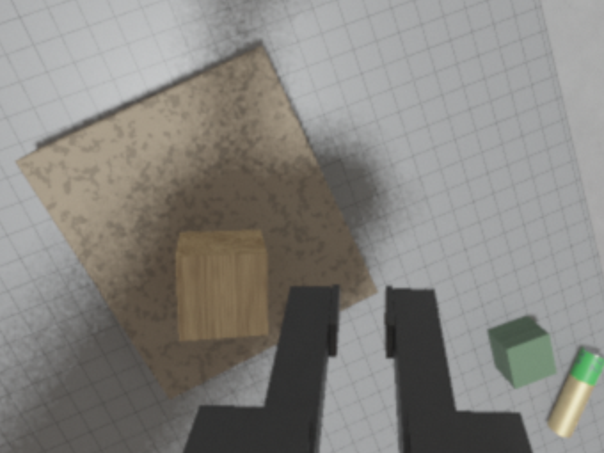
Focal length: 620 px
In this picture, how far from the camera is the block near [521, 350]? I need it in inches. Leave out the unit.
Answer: 11.9
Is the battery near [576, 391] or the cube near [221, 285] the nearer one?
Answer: cube
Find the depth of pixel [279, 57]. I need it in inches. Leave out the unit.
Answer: 10.8
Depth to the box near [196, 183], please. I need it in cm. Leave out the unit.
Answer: 25.2
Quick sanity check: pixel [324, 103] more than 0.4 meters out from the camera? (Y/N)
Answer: N
